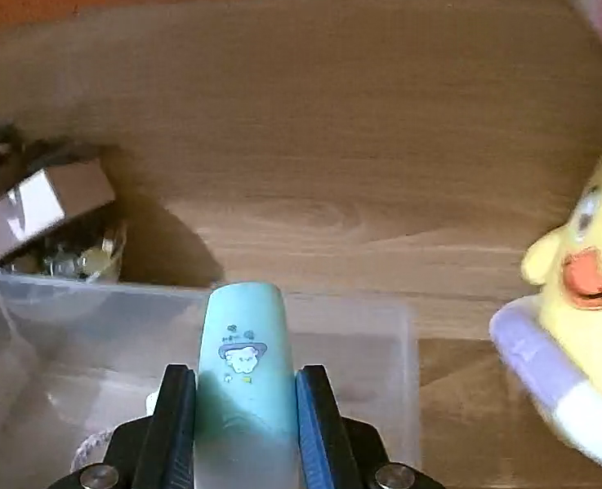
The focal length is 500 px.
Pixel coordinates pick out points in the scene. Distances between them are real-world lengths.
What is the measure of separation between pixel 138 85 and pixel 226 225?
11.9 cm

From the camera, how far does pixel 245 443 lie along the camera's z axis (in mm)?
106

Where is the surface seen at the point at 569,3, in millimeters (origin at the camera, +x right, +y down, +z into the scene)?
(159, -138, 238)

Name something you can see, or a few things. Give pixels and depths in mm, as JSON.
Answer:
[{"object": "pale mint tube", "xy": [244, 370], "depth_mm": 116}, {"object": "bin", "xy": [21, 336], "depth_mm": 302}]

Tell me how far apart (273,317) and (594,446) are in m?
0.162

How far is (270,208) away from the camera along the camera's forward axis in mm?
350

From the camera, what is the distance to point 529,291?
0.347m

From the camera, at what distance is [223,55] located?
0.294m

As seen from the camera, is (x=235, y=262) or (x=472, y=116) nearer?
(x=472, y=116)

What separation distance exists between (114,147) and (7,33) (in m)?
0.122

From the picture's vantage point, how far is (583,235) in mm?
232

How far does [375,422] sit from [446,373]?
0.206 ft

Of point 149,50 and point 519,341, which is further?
point 149,50

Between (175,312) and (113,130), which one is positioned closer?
(175,312)

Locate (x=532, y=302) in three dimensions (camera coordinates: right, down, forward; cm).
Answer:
(14.4, 3.4, 28.8)

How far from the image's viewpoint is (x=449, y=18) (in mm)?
260

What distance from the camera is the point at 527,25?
0.252 m

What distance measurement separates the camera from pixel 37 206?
0.290 m
